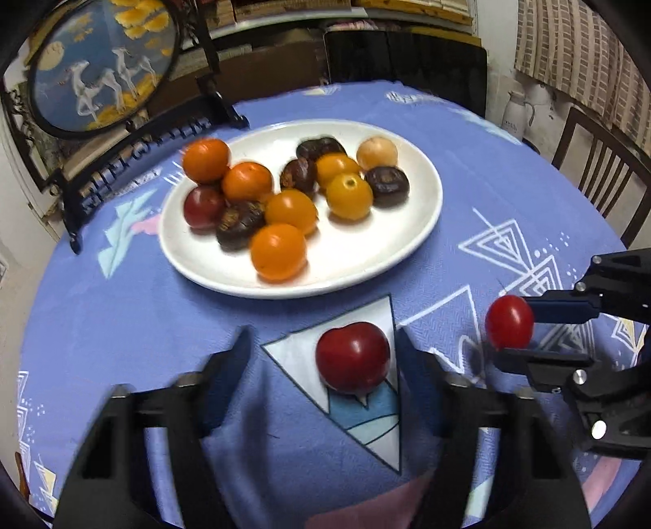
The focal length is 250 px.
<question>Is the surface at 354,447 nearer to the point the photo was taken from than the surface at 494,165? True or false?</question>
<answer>True.</answer>
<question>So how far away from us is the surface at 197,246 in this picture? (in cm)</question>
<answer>The depth is 19.2 centimeters.</answer>
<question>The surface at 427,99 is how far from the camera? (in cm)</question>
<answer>40.5 centimeters, roughly.</answer>
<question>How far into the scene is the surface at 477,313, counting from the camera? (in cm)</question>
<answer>That's 14.5 centimeters.</answer>
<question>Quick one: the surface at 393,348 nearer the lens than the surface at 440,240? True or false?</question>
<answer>True.</answer>
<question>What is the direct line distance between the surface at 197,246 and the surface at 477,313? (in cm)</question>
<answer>~22.2 centimeters</answer>
